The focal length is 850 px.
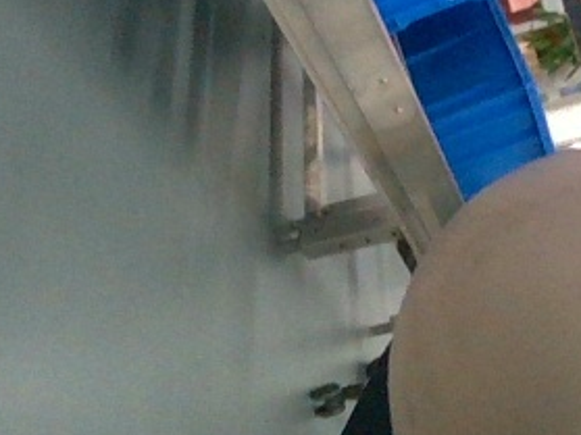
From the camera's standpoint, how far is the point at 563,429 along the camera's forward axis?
0.230 feet

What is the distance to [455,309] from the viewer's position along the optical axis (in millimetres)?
78

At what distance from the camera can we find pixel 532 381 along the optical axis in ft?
0.23

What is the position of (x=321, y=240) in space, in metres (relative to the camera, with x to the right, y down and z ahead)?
(0.059, 0.041, 1.532)

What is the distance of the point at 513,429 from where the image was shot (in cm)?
7.2

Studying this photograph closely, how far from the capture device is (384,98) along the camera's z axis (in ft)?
3.21

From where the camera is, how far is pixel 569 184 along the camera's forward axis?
0.256ft

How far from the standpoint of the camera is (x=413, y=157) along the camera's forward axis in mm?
1072

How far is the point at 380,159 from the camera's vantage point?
1.07m

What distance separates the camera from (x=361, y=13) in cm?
86.6

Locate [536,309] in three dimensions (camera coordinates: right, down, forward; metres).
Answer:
(0.022, 0.008, 0.072)

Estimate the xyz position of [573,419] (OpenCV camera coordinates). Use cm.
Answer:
(2.4, 1.7, 7.0)
